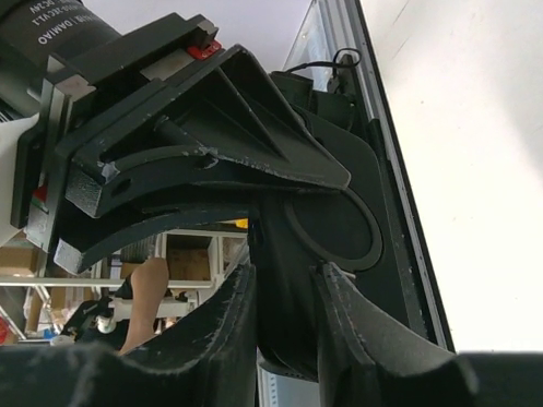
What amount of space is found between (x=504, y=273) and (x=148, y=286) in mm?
937

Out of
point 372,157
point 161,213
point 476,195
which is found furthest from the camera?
point 476,195

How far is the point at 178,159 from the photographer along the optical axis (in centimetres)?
14.9

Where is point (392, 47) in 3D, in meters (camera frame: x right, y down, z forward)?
(0.145, -0.186, 0.504)

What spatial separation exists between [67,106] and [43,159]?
0.023 meters

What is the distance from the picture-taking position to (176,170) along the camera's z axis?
6.05 inches

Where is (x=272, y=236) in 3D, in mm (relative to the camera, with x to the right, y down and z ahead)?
(1, 13, 167)

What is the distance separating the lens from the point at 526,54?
0.318 metres

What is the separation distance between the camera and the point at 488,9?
35.9cm

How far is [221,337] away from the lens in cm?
8.1

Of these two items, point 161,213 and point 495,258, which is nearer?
point 161,213

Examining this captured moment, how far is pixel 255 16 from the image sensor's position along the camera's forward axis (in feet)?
2.557

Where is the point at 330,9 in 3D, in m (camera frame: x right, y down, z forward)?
(0.096, -0.313, 0.689)

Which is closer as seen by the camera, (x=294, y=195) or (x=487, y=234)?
(x=294, y=195)

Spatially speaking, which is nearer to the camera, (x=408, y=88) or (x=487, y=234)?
(x=487, y=234)

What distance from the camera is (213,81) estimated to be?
6.99 inches

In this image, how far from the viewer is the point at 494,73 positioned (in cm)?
34.6

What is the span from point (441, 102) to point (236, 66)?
0.285 m

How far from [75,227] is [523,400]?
15.6cm

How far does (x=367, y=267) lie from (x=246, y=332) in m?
0.093

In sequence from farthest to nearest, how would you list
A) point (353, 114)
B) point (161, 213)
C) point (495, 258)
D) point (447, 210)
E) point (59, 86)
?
point (353, 114), point (447, 210), point (495, 258), point (161, 213), point (59, 86)

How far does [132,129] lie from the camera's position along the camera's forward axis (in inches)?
5.38

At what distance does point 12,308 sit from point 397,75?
271.9 centimetres
